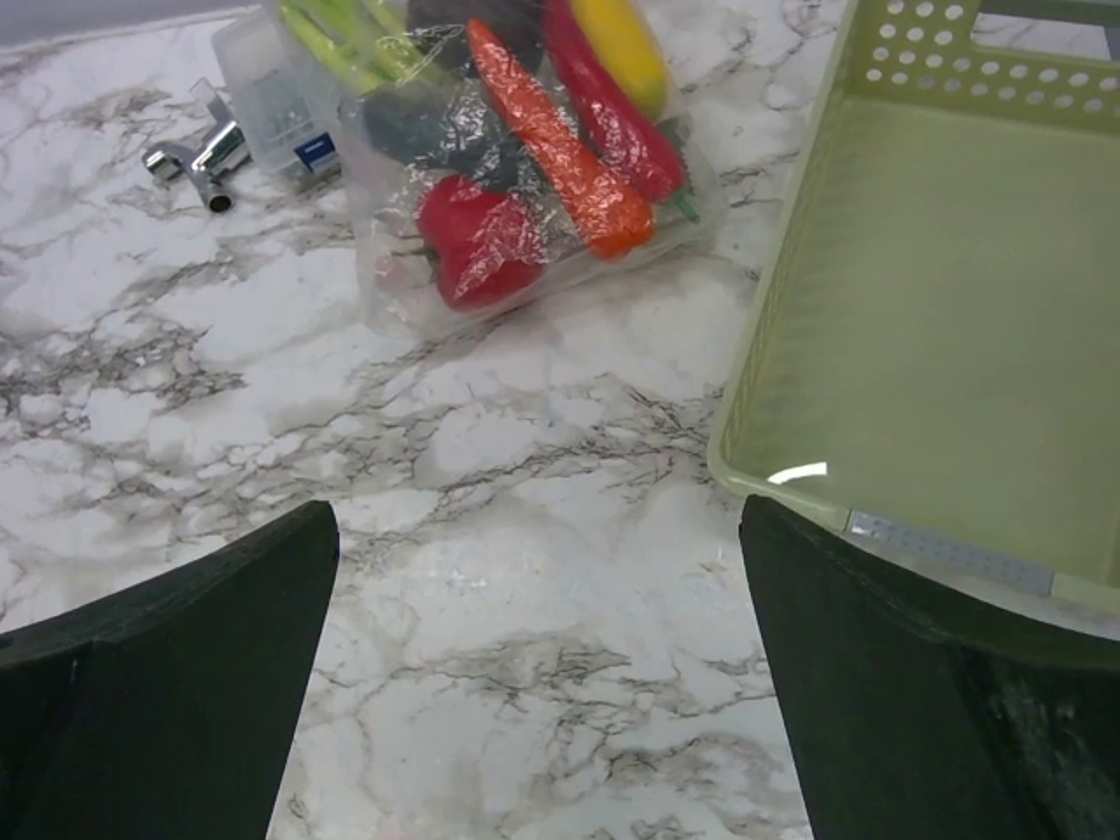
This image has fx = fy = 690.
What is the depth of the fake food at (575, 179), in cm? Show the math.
True span ≈ 12.4 cm
Opposite edges: (480, 75), (636, 245)
Apparent span = √((636 - 480)² + (245 - 75)²) = 231 px
Distance = focal length · true span / apparent span = 690 · 12.4 / 231 = 37.0 cm
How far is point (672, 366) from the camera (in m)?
0.410
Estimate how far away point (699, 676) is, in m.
0.360
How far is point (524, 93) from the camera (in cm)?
36.0
